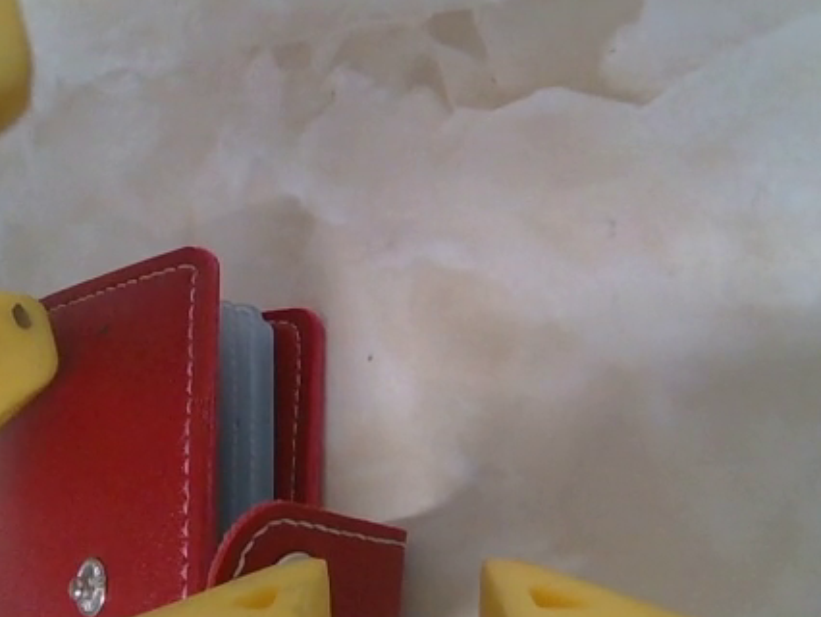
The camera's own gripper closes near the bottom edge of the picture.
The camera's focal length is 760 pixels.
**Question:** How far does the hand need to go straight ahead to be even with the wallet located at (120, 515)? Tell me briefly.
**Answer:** Around 25 mm forward.

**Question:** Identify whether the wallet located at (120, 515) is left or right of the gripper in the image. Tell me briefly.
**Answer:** Hmm, left.

